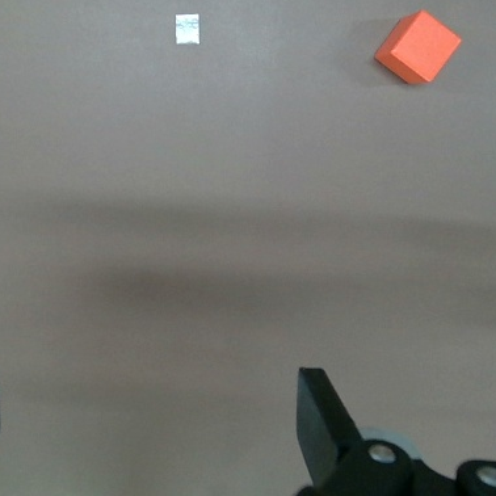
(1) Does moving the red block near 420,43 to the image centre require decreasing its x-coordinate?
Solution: yes
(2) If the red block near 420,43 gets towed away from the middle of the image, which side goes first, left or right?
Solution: right
